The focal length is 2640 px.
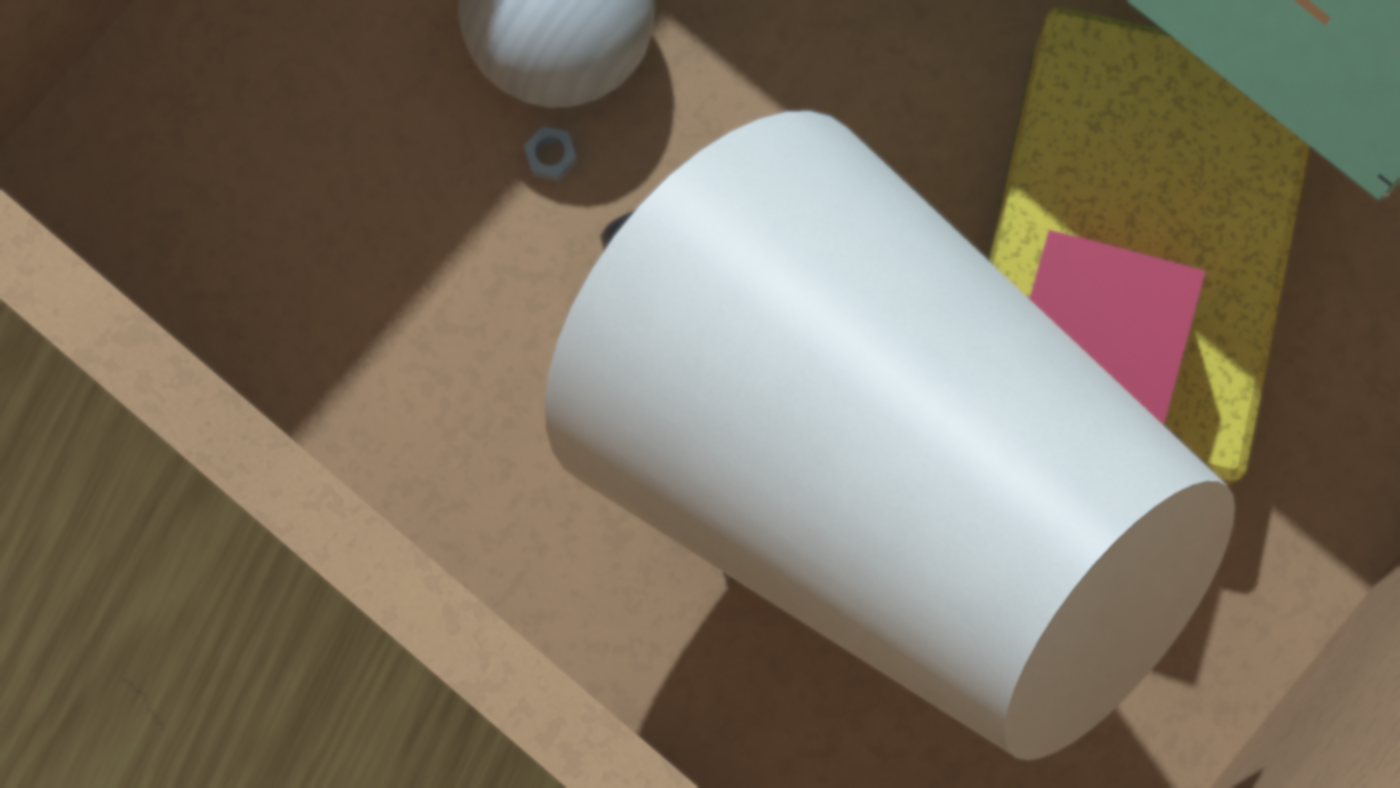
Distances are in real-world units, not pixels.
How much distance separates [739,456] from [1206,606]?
0.143 metres

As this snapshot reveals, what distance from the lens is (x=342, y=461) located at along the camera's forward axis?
1.781ft

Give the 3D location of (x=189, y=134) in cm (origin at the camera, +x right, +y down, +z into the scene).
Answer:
(-10.7, -5.5, 55.5)

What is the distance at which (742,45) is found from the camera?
1.826 feet

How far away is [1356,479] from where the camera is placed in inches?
21.26

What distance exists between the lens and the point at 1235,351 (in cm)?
51.5

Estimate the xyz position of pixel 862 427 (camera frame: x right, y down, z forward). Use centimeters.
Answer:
(2.6, 0.5, 42.6)

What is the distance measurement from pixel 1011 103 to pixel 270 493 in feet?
0.763

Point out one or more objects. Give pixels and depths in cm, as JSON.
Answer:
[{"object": "cup", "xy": [883, 436], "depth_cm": 42.5}]

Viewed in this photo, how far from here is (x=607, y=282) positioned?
44.6cm

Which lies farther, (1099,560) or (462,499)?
(462,499)

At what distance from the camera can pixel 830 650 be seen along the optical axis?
0.535m

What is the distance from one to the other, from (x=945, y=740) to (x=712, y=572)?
0.058 meters

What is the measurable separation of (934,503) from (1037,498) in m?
0.016

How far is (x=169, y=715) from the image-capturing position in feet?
1.764

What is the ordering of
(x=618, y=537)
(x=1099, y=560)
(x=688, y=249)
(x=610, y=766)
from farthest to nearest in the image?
1. (x=618, y=537)
2. (x=688, y=249)
3. (x=1099, y=560)
4. (x=610, y=766)

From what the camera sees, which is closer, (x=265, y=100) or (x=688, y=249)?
(x=688, y=249)

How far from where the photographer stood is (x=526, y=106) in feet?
1.821
